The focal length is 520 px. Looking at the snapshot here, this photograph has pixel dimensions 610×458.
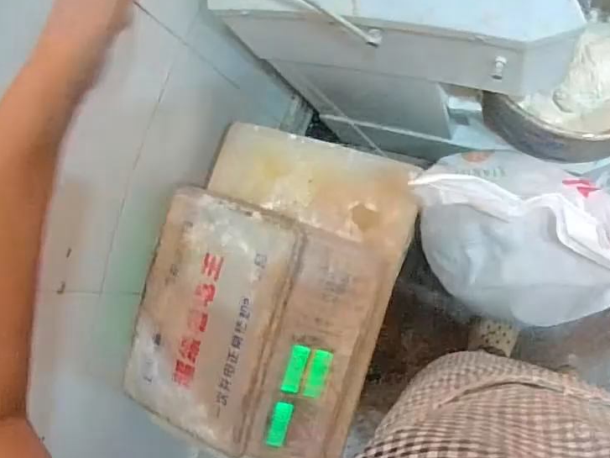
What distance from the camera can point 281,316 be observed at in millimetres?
661

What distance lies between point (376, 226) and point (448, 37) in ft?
0.956

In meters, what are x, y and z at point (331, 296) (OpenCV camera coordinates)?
(0.035, 0.089, 0.686)

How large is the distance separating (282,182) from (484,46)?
1.261 feet

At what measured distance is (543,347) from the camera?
1114mm

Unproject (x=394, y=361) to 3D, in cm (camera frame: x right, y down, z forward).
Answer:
(22.0, 33.4, 127.0)

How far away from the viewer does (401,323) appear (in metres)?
1.237

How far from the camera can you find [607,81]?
81.4 centimetres

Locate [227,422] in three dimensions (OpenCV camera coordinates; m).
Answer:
(-0.115, 0.251, 0.657)

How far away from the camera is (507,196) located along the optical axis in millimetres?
665

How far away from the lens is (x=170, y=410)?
27.61 inches

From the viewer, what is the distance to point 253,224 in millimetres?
683

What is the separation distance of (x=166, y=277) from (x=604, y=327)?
1003 millimetres

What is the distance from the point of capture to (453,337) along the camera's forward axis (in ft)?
3.858

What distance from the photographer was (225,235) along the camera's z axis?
2.287 feet
